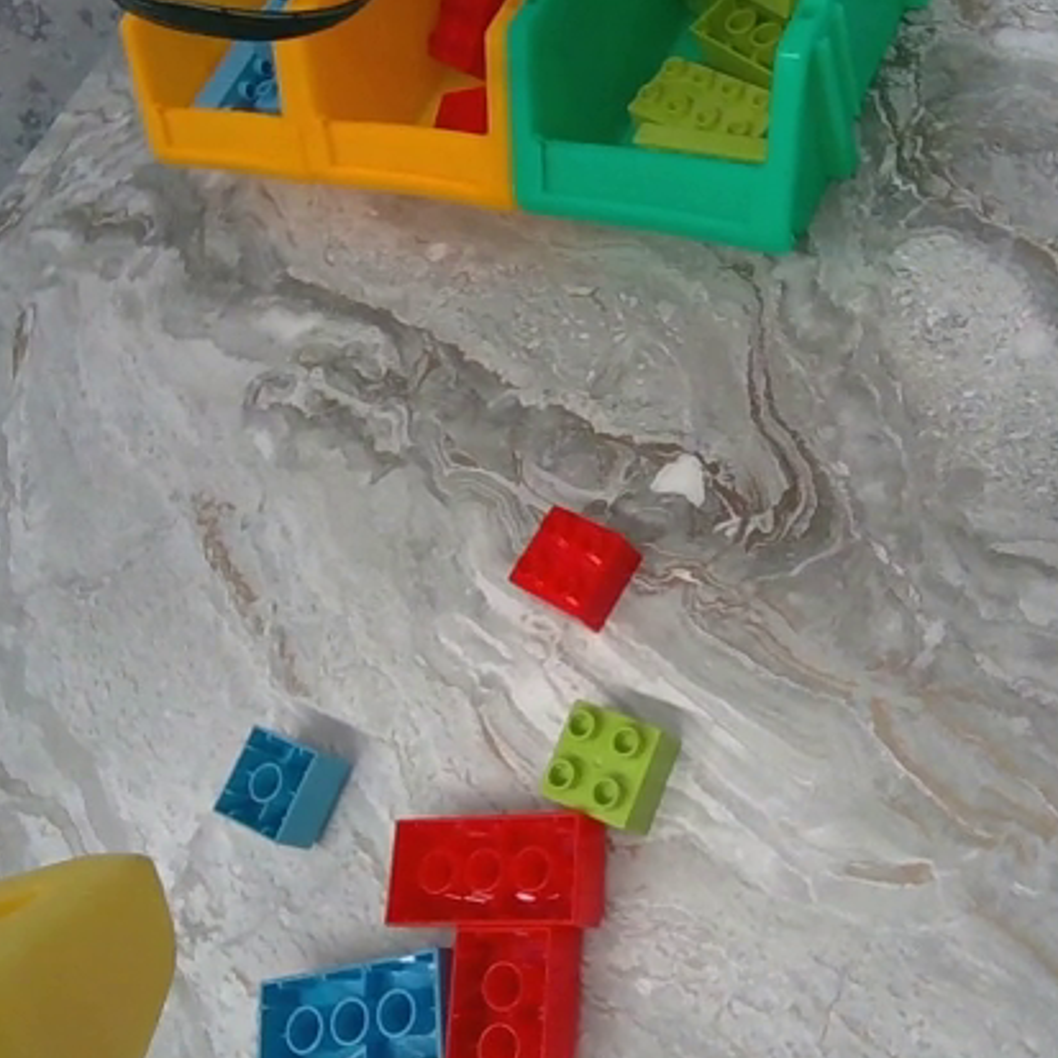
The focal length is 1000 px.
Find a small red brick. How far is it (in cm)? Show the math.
Position in the image: (575, 564)
Endpoints: (531, 539), (623, 591)
Size in pixels = √((623 - 531)² + (591 - 539)²) = 106 px
Real size ≈ 3.6 cm
Distance = focal length × real size / size in pixels = 1000 × 3.6 / 106 = 34.0 cm
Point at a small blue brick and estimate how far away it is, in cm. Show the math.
Position in the image: (283, 785)
Endpoints: (234, 765), (332, 809)
Size in pixels = √((332 - 234)² + (809 - 765)²) = 107 px
Real size ≈ 3.8 cm
Distance = focal length × real size / size in pixels = 1000 × 3.8 / 107 = 35.5 cm
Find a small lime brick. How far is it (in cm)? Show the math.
Position in the image: (613, 767)
Endpoints: (557, 746), (665, 788)
Size in pixels = √((665 - 557)² + (788 - 746)²) = 116 px
Real size ≈ 3.6 cm
Distance = focal length × real size / size in pixels = 1000 × 3.6 / 116 = 31.0 cm
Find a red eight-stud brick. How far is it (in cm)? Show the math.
Position in the image: (498, 867)
Endpoints: (390, 869), (605, 869)
Size in pixels = 605 - 390 = 215 px
Real size ≈ 6.8 cm
Distance = focal length × real size / size in pixels = 1000 × 6.8 / 215 = 31.6 cm
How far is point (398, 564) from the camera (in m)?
0.39
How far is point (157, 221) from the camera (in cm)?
54.5
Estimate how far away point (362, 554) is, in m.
0.40
